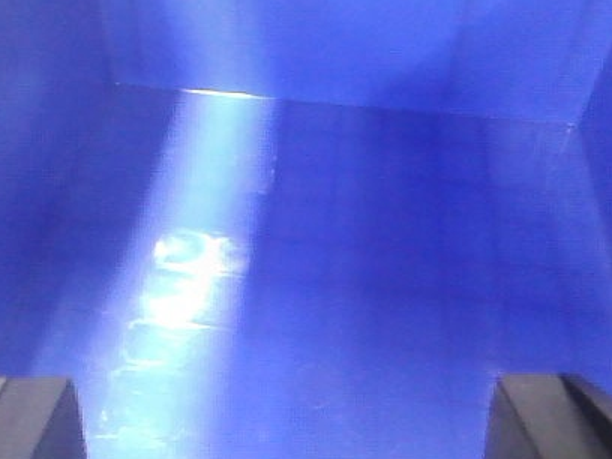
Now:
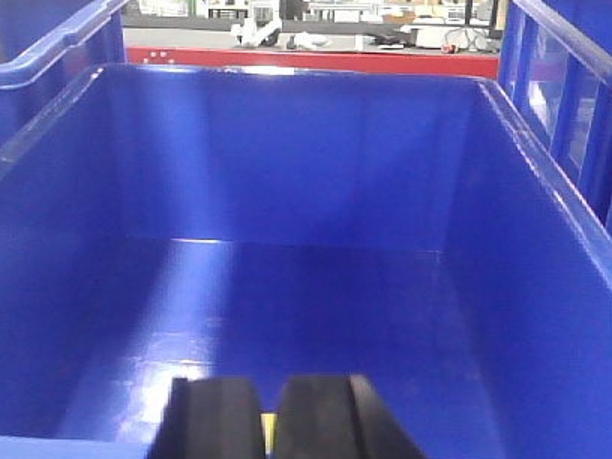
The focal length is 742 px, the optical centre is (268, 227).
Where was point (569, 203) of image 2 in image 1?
out of view
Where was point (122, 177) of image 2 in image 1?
out of view
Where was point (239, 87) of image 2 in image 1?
out of view
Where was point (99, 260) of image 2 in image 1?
[73, 133]
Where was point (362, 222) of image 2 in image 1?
[463, 76]
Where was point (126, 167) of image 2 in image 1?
out of view
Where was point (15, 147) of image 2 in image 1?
out of view
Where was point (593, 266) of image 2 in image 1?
out of view
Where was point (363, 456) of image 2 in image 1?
on the gripper
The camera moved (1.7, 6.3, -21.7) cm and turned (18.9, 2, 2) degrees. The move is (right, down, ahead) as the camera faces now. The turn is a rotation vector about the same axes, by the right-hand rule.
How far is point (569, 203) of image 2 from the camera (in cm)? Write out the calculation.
Same point in image 1: out of view, so can't triangulate
Depth by eye ≈ 42.9 cm
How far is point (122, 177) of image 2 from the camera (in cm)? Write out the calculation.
Same point in image 1: out of view, so can't triangulate
Depth by eye ≈ 69.2 cm
